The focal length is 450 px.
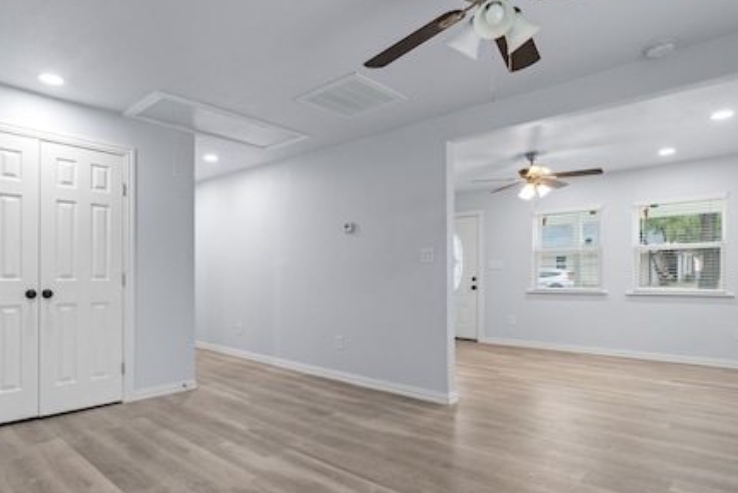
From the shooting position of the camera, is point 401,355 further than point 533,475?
Yes

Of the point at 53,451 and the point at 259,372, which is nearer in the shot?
the point at 53,451

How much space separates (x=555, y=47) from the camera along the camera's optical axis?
3.21 metres

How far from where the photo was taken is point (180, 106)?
377 centimetres

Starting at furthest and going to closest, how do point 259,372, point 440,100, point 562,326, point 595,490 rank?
point 562,326 > point 259,372 > point 440,100 > point 595,490

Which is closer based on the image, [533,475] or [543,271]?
[533,475]

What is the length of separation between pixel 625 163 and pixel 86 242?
255 inches

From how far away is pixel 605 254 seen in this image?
7038 millimetres

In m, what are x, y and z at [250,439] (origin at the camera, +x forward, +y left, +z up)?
(2.95, 0.83, -1.35)

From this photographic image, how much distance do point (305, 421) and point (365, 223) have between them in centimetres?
219

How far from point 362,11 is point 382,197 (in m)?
2.22

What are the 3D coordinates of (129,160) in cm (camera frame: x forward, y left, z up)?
(389, 217, 77)

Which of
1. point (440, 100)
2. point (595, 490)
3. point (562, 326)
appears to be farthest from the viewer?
point (562, 326)

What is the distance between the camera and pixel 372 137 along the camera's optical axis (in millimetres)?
4838

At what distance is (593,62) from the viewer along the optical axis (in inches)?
136

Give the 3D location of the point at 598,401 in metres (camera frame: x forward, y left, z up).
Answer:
(4.29, -2.04, -1.43)

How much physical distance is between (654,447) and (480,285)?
194 inches

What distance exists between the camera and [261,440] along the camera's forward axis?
2.93 m

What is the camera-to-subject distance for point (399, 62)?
3.27 metres

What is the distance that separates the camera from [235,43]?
290cm

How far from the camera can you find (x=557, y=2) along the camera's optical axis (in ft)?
8.93

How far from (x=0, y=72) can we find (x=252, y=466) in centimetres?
323

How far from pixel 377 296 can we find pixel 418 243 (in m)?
0.70
